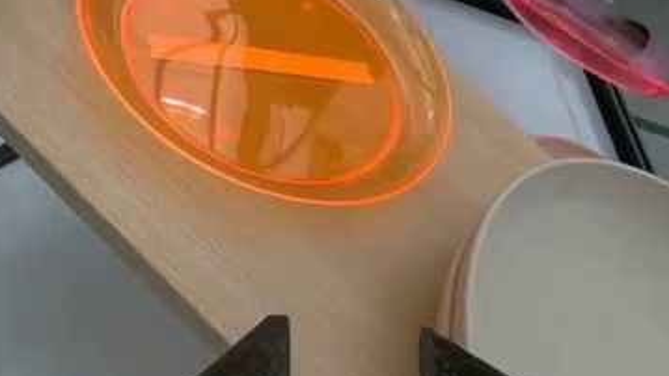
Looking at this photo, what's the depth of the spot at pixel (640,207)? Reply in plain English. Answer: Somewhere near 25.9 centimeters.
i need the depth for the spot at pixel (123,315)
Reply in plain English. Answer: 31.0 centimeters or so.
How much is the distance from the spot at pixel (226,358) to the spot at pixel (491,105)? Reply in plain English. Answer: ~23.9 centimeters
What's the range from the camera to the spot at pixel (327,235)? Reply in plain English. Answer: 21.3 centimeters or so.
